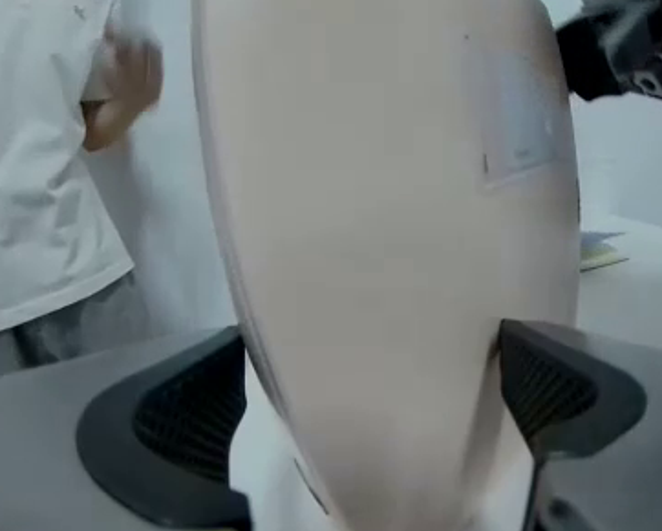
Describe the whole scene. A large, pale beige object with a rounded outline fills the middle of the view, between two dark gripper fingertips. On the left stands a person in a white T-shirt and grey bottoms, with a blurred hand. A black piece of equipment shows at the top right, and below it something flat and yellowish lies on a white surface.
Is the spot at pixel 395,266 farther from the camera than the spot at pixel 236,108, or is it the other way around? The spot at pixel 395,266.
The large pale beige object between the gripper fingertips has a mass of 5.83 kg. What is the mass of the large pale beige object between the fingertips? Its mass is 5.83 kg.
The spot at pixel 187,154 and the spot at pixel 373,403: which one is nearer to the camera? The spot at pixel 373,403.
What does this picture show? A gripper with two dark, ridged fingertips is around a large, smooth, pale beige object, with a person in a white shirt standing in the background.
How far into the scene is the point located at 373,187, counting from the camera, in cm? Approx. 8.9 cm.
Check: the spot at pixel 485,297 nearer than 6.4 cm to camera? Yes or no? No.
